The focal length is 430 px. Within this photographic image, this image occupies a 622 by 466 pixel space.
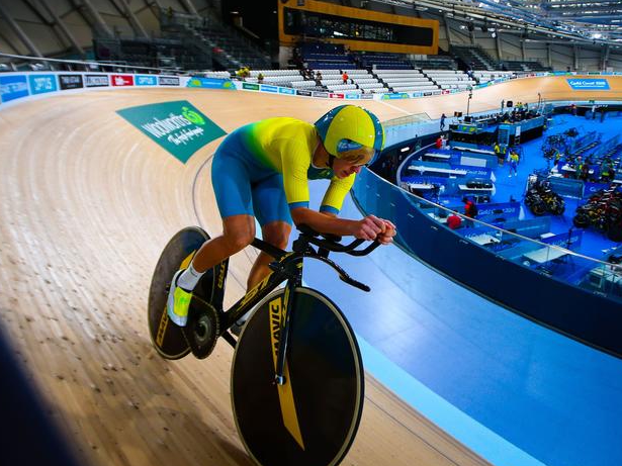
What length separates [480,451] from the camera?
2.23 metres

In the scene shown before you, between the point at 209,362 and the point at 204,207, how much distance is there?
106 inches

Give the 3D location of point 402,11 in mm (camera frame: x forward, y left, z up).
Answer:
(36207, -7673, 18657)

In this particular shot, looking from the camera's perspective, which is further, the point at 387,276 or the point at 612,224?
the point at 612,224

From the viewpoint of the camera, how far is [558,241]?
845cm

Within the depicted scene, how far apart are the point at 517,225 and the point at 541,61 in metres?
50.4

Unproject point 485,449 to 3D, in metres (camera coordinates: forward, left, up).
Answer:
(2.26, -0.93, -1.15)

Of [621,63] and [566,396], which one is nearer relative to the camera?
[566,396]

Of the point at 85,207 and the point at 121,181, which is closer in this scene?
the point at 85,207

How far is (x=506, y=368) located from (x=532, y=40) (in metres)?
54.3

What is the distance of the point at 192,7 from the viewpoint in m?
23.0

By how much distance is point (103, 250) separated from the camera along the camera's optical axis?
8.27 feet

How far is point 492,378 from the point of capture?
11.7 ft

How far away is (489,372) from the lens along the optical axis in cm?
362

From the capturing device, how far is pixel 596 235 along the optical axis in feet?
32.8

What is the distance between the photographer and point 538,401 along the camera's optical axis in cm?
336

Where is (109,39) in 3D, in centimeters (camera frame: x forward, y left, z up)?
(1672, 780, 748)

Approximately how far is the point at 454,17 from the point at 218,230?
4073 cm

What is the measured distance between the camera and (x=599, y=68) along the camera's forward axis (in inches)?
1947

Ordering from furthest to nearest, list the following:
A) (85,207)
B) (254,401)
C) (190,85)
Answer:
(190,85), (85,207), (254,401)

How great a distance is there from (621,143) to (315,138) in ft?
80.2

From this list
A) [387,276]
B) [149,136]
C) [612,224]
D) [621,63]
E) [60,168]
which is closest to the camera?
[60,168]

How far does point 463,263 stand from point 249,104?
7.60 m
